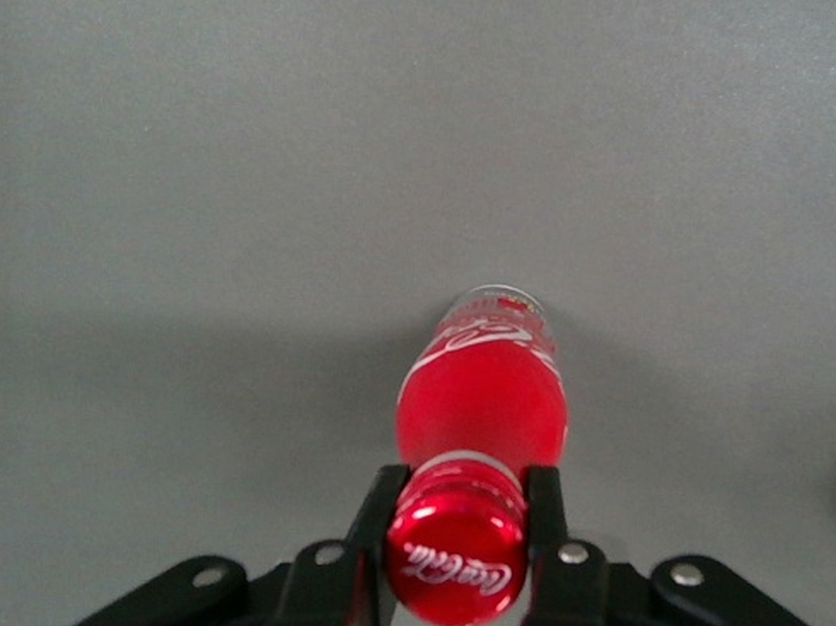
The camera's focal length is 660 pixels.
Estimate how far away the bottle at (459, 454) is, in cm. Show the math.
Real span ≈ 4.2 cm
Edges: (400, 449), (555, 463)
Span in pixels = √((555 - 400)² + (463 - 449)²) = 156 px
Distance from the camera = focal length · real span / span in pixels = 660 · 4.2 / 156 = 17.8 cm
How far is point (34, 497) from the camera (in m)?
0.321
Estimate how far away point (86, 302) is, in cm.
30.9
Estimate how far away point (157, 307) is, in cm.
30.9
